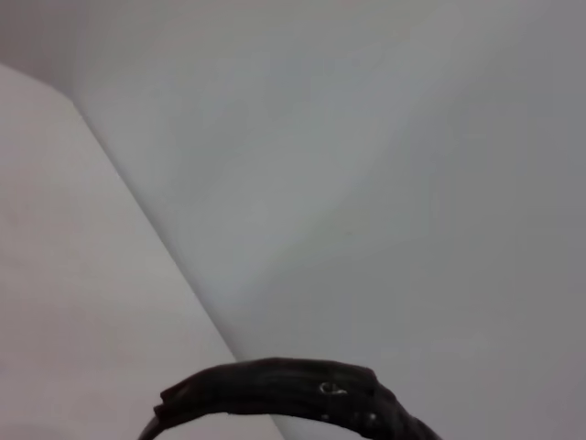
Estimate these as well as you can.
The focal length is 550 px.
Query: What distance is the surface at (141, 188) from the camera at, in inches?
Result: 26.1 inches
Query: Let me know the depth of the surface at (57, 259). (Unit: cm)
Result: 45.9 centimeters
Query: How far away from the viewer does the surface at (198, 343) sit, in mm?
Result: 504 millimeters
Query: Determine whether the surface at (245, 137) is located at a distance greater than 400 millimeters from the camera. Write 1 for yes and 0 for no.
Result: 1
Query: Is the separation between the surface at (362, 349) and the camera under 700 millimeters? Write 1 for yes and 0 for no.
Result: 1
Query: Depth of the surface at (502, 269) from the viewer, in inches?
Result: 17.0 inches
